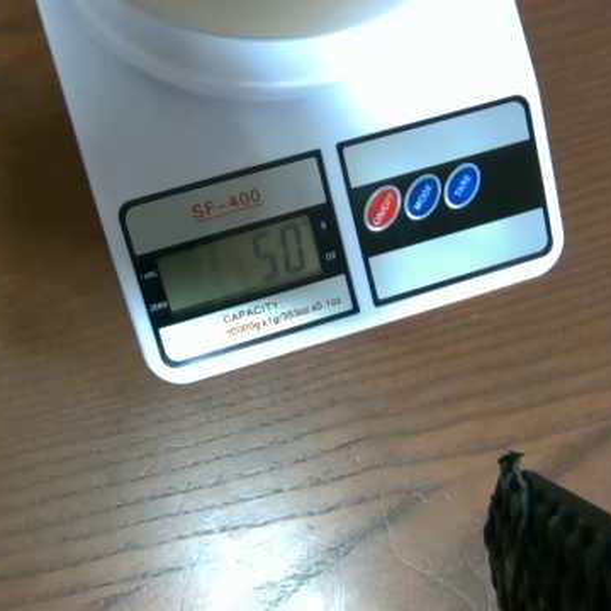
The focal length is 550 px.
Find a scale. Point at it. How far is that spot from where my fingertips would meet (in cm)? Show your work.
Where the fingertips would meet: pixel (224, 502), depth ≈ 9.5 cm
Scale: pixel (321, 170), depth ≈ 17.7 cm
Ahead = object depth - fingertip depth = 17.7 - 9.5 = 8.2 cm
Right of the fingertips ≈ 3.0 cm
Down from the fingertips ≈ -7.7 cm
Straight-line distance = √(ahead² + right² + down²) = √(8.2² + 3.0² + (-7.7)²) = 11.6 cm
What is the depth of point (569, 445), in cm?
20.7
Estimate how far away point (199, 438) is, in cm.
19.4
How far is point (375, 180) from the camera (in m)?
0.179
